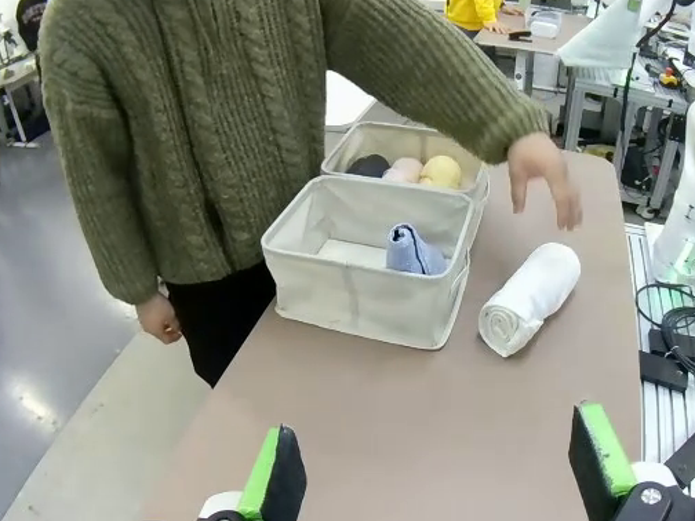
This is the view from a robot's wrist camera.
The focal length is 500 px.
What's the camera-distance offset of the point at column 90, row 379 beyond the point at column 338, row 262 in inches? Reply in plain English.
The point at column 90, row 379 is farther from the camera than the point at column 338, row 262 by 46.0 inches.
What's the camera-distance offset of the point at column 59, row 312 beyond the point at column 692, row 514 in inches? Reply in plain English.
The point at column 59, row 312 is farther from the camera than the point at column 692, row 514 by 82.8 inches.
What's the camera-distance offset of the point at column 659, row 206 beyond the point at column 669, row 229 in inches? Reply in plain English.
The point at column 659, row 206 is farther from the camera than the point at column 669, row 229 by 55.7 inches.
For this image, determine the depth of the point at column 419, row 152. Answer in inches. Reply in plain English.
Seen from the camera, the point at column 419, row 152 lies at a depth of 39.9 inches.
Distance, the point at column 692, row 514 to the point at column 669, row 229 in inches? Reply in plain English.
In the real scene, the point at column 692, row 514 and the point at column 669, row 229 are separated by 45.2 inches, point to point.
Determine the distance from the point at column 59, row 312 to the point at column 90, row 379. Answer in inches. Reply in plain English.
Straight-line distance, the point at column 59, row 312 to the point at column 90, row 379: 21.7 inches.
